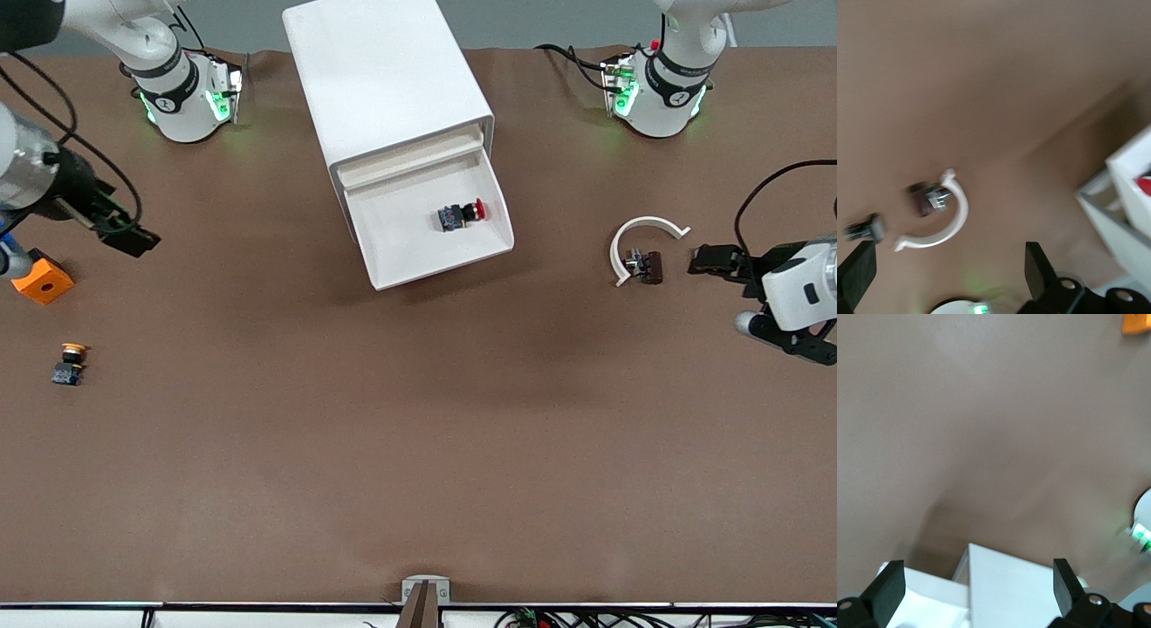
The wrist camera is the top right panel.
In the left-right direction, the button seen at (1148, 186) is displaced from the claw by 30.3 centimetres right.
The distance from the fingertips to the drawer seen at (1130, 196) is 37.9 centimetres.
Along where the gripper points, the separation between its tips and the button seen at (1148, 186) is 24.2 centimetres.
